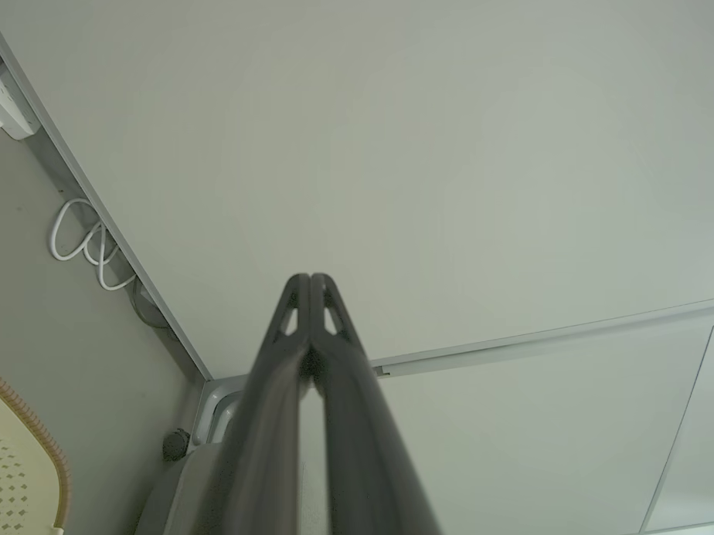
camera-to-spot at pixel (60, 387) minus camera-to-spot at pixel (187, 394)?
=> Approximately -35.5 cm.
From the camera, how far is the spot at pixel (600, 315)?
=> Roughly 85.0 cm from the viewpoint.
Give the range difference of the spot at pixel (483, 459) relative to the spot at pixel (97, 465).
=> Depth difference is 55.6 cm.
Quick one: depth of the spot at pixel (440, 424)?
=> It's roughly 104.9 cm from the lens.
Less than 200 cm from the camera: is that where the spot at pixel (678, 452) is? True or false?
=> True.
